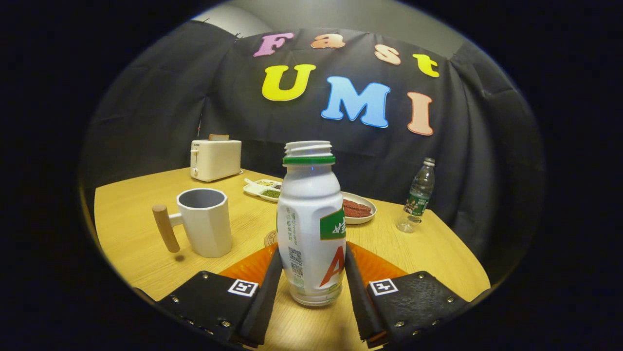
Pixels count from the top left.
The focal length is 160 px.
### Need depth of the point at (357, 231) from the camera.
35.6 centimeters

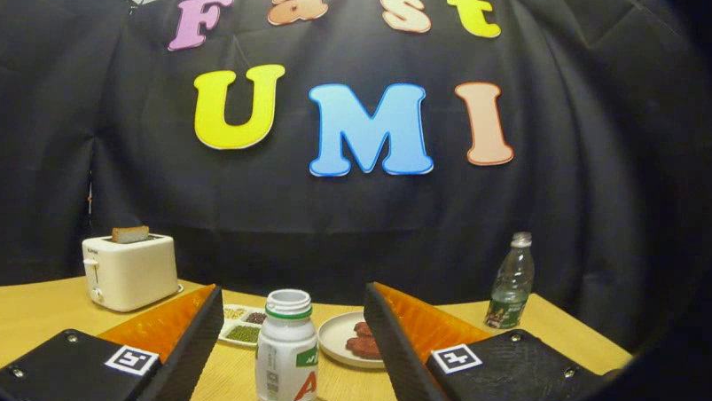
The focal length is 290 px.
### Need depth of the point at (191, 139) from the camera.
79.5 centimeters

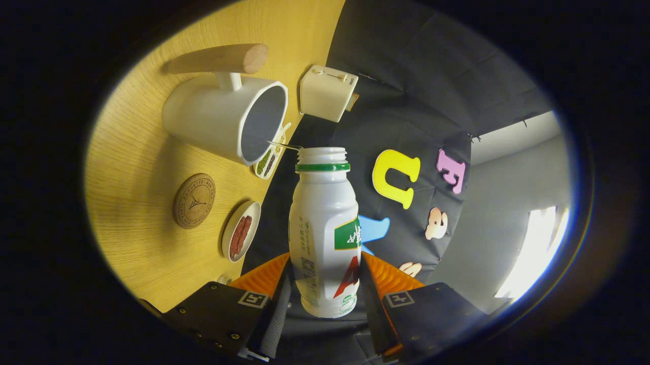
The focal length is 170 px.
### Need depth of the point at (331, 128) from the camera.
79.6 centimeters

